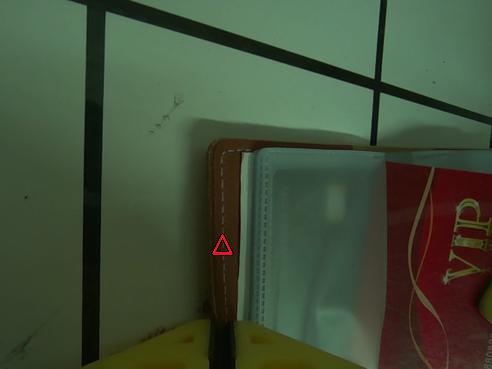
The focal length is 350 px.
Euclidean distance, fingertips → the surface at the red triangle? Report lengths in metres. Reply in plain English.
Close to 0.027 m.
